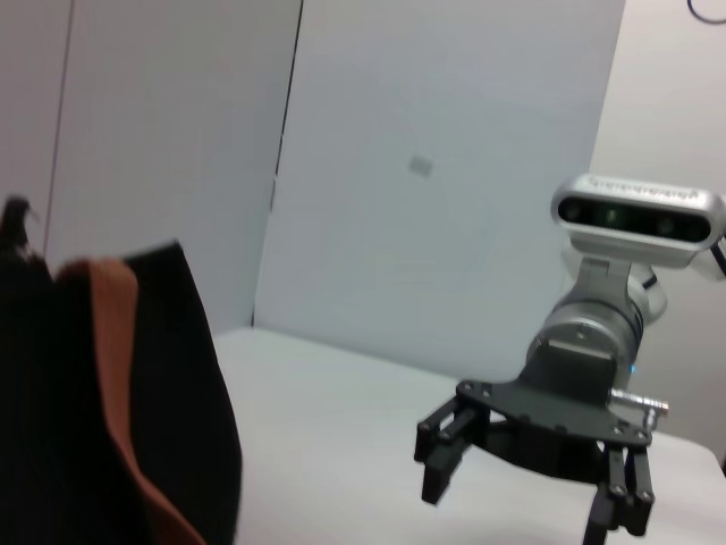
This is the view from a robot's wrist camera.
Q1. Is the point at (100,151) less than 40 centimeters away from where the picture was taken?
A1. No

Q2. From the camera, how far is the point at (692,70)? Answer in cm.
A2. 172.1 centimeters

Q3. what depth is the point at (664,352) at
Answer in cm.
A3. 176.2 centimeters

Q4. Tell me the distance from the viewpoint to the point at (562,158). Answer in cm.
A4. 88.4 centimeters

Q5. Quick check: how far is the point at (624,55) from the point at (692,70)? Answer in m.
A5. 0.168 meters

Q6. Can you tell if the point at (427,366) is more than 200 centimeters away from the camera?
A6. No

